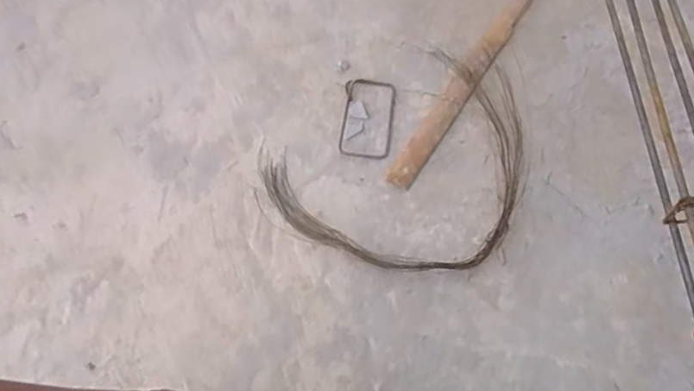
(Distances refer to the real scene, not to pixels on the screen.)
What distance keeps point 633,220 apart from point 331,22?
67.6cm

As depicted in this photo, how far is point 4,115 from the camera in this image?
1.294 metres

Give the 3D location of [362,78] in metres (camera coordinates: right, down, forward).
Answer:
(0.030, -0.213, 1.094)

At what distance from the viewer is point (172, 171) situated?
1.132 m

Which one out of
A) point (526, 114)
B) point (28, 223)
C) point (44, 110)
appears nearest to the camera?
point (526, 114)

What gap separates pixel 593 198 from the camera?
911mm

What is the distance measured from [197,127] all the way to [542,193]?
65.7 centimetres

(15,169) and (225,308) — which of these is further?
(15,169)

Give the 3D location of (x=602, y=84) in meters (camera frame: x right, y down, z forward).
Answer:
(0.450, -0.197, 1.005)

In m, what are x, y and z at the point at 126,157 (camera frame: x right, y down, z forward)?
(-0.413, -0.071, 1.184)

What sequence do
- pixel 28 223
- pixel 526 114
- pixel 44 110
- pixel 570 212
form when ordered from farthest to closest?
pixel 44 110
pixel 28 223
pixel 526 114
pixel 570 212

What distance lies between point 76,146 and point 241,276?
493 mm

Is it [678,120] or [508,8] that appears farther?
[508,8]

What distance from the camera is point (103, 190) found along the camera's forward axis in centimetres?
114.6

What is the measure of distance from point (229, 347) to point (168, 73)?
2.103 ft

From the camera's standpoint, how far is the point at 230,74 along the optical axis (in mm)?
1229

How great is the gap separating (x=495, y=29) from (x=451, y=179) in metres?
0.332

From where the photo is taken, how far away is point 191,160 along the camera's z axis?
44.44 inches

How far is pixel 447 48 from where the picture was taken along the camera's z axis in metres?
1.097

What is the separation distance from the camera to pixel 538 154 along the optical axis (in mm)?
965

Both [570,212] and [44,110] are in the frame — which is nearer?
[570,212]

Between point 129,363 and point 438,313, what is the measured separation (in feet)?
1.544

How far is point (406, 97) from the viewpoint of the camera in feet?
3.503
